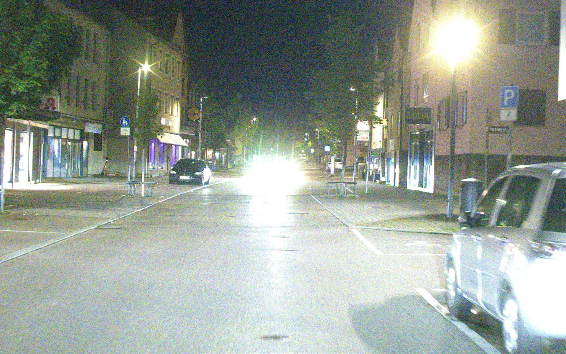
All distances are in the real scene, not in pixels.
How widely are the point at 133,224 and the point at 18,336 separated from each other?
16.0 metres

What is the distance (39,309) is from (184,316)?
1.57 meters

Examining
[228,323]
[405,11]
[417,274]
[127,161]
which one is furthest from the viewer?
[127,161]

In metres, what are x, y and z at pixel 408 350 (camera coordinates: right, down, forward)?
(1.05, 1.46, 8.37)

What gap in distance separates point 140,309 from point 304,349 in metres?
2.67

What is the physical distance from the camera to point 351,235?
21.4 m

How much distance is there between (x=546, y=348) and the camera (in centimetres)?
704

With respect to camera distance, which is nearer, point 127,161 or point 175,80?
point 127,161

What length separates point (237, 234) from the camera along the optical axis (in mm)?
21436

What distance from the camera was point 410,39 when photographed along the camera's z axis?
56580 millimetres

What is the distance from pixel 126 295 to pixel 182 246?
6.74 metres

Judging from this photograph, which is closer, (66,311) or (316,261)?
(66,311)

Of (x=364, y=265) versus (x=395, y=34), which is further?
(x=395, y=34)

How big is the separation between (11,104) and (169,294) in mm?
13915

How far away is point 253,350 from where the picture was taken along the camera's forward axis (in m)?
8.23

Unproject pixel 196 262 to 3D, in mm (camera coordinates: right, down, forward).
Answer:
(-1289, 1348, 15316)

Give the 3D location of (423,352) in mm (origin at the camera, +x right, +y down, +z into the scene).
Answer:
(1154, 1439, 8168)

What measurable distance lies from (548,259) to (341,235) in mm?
14034

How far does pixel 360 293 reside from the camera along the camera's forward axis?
11896 mm

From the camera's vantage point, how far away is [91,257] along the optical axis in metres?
16.1

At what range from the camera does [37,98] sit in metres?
24.5

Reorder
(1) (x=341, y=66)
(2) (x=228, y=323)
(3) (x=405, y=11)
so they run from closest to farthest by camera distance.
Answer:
(2) (x=228, y=323), (1) (x=341, y=66), (3) (x=405, y=11)

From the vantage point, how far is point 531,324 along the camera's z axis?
7.15 meters
